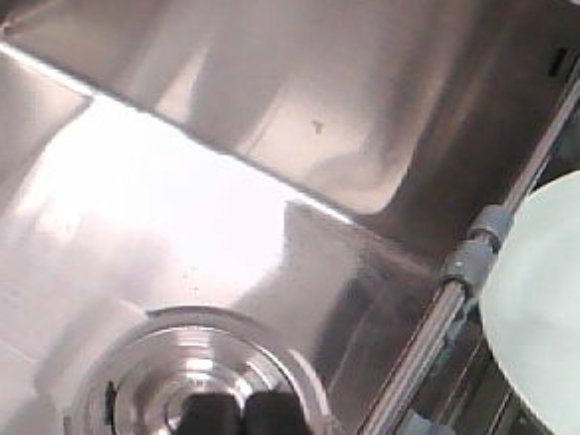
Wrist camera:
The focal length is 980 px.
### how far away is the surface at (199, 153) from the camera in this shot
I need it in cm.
62.3 cm.

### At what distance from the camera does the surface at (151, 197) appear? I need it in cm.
59.6 cm.

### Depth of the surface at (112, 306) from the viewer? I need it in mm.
540 mm.

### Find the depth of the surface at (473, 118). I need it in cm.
51.4 cm.

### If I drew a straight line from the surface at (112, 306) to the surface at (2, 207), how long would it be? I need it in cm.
9.6 cm.

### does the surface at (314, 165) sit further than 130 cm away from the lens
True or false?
False.

